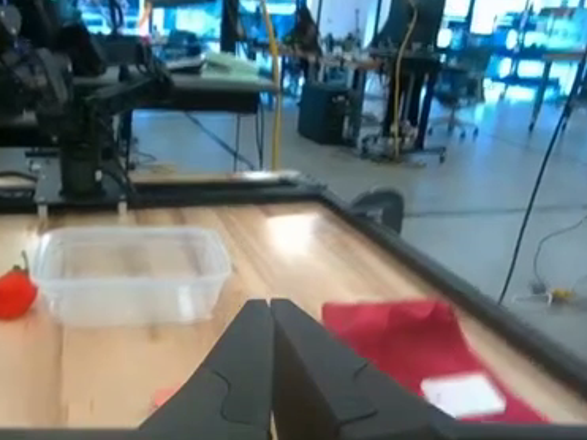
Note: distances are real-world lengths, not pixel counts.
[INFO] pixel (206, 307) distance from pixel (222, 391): 40cm.
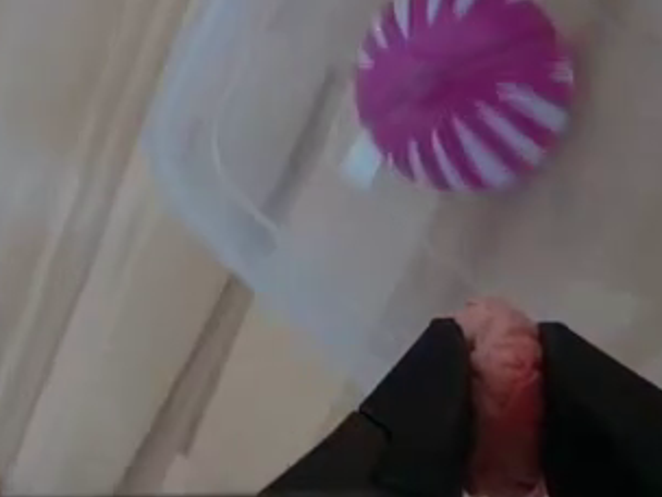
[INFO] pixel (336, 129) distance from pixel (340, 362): 8cm.
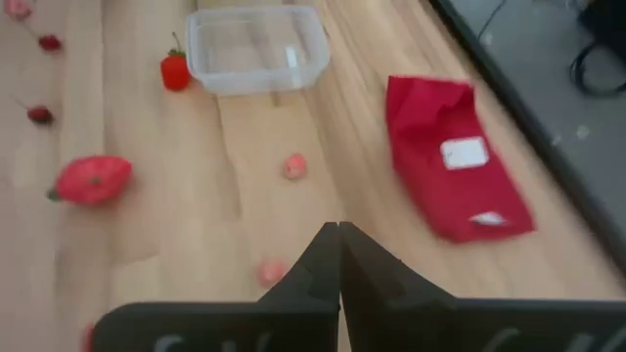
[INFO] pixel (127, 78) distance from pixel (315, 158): 28cm.
